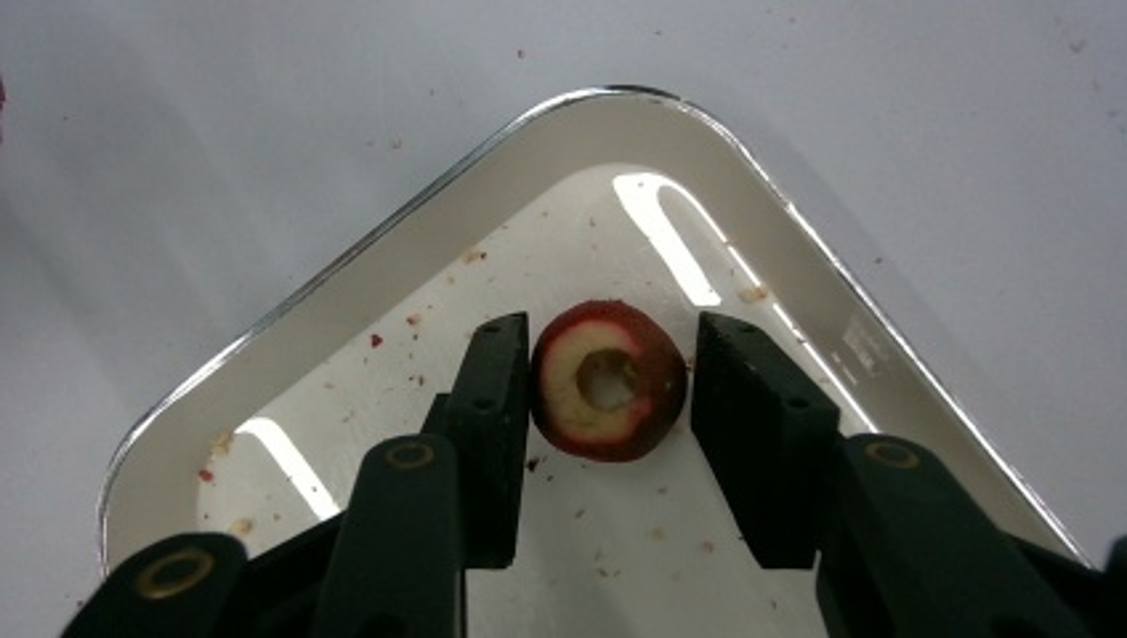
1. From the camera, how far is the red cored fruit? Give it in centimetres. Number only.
8.7
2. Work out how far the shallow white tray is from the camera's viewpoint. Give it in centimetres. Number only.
12.0
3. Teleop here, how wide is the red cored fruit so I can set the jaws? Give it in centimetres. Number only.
2.2
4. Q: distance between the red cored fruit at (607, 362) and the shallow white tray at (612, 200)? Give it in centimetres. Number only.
4.6
